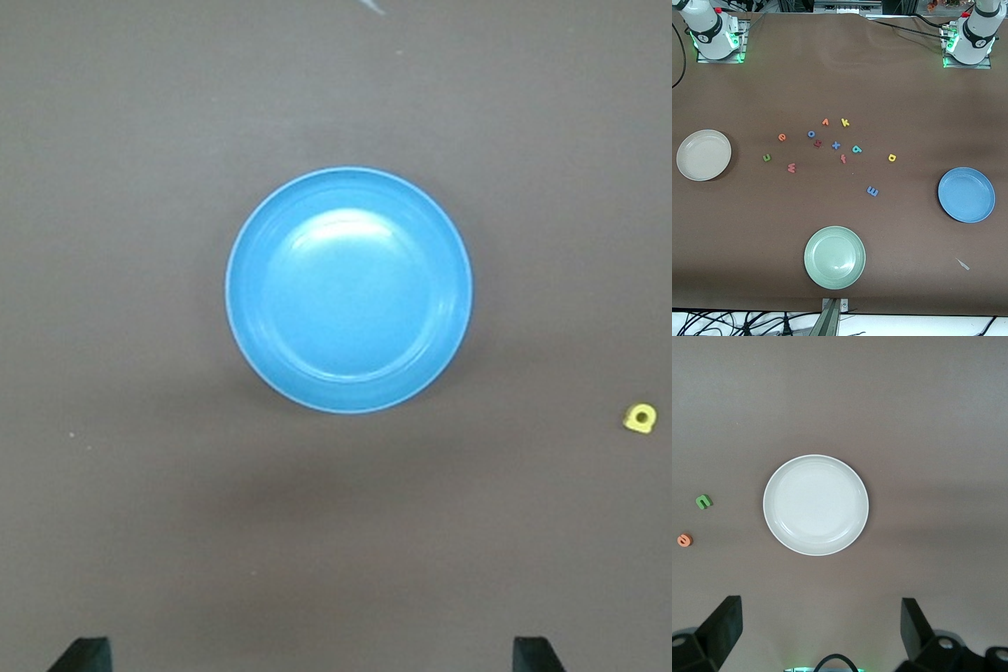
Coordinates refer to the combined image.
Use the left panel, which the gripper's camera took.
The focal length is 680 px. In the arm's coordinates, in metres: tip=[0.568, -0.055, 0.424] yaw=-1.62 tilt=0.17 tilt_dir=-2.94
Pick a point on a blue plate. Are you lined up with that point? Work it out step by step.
Blue plate: pixel (349, 289)
Where the gripper would land: (322, 345)
Offset right in the image ≈ 0.024 m
Offset up in the image ≈ 0.046 m
Image right, in the arm's axes = (cos(yaw), sin(yaw)) = (cos(-1.62), sin(-1.62)) = (-0.049, -0.999)
Image up, in the arm's axes = (-sin(yaw), cos(yaw)) = (0.999, -0.049)
Move = offset right × image right + offset up × image up = 0.024 × (-0.049, -0.999) + 0.046 × (0.999, -0.049) = (0.045, -0.026) m
Goal = tip + move = (0.568, -0.055) + (0.045, -0.026) = (0.613, -0.081) m
Distance to move = √(0.045² + (-0.026)²) = 0.052 m
Lined up (within 0.02 m)? 0.052 ≥ 0.02, so no
